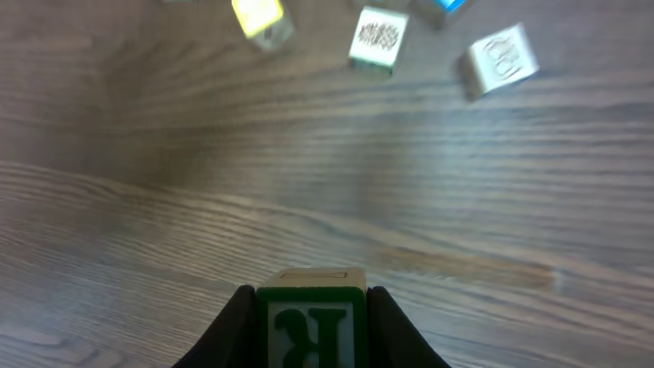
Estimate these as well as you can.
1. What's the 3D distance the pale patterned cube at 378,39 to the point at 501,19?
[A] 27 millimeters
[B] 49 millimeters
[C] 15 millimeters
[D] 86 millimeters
D
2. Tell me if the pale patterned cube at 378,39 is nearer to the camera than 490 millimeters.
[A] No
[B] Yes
B
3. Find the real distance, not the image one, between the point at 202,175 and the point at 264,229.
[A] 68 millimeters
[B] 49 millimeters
A
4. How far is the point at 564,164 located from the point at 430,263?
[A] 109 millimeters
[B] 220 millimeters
A
